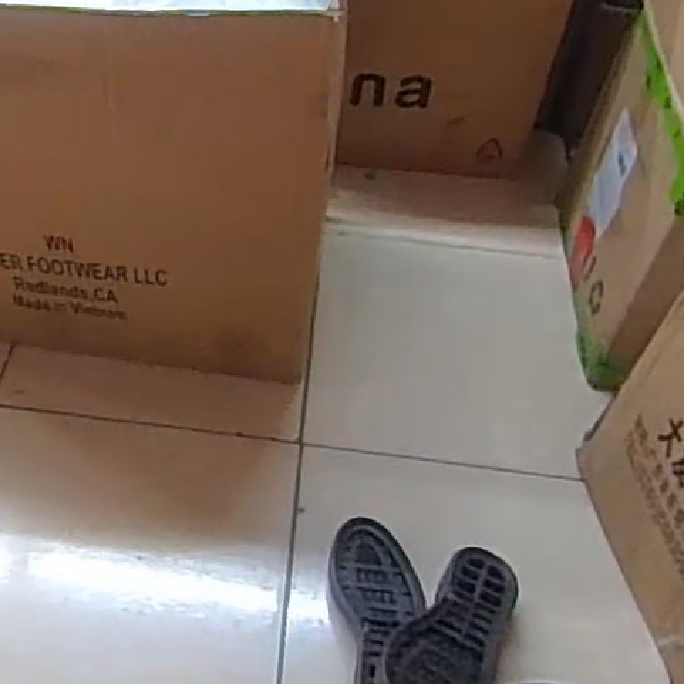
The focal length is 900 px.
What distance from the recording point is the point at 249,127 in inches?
36.23

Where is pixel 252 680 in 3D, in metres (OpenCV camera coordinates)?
(-0.095, 0.354, 0.935)

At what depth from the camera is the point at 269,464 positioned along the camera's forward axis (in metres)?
1.10

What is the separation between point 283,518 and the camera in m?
1.06

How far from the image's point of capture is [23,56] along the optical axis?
89.3cm

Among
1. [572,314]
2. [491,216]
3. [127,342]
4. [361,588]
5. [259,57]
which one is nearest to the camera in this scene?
[259,57]

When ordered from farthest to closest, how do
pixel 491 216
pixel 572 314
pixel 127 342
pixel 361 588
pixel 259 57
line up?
pixel 491 216 > pixel 572 314 > pixel 127 342 > pixel 361 588 > pixel 259 57

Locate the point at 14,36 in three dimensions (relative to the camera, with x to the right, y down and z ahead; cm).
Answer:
(-33.3, -31.3, 87.9)

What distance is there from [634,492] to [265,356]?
43.4cm

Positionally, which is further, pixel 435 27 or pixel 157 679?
pixel 435 27

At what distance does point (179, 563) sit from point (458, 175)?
0.86m

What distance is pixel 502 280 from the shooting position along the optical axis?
4.460 feet

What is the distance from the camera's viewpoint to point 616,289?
1217mm

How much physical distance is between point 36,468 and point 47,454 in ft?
0.08

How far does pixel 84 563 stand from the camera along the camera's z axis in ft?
3.26

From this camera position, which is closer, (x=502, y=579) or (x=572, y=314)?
(x=502, y=579)

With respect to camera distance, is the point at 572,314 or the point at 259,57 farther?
the point at 572,314

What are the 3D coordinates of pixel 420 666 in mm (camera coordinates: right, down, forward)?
(70, 308, 873)

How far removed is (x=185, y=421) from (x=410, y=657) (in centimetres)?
40.8

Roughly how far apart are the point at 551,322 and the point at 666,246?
0.859 ft

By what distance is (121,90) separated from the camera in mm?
916

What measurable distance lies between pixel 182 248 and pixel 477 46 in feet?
2.18

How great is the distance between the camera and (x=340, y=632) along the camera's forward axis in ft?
3.23
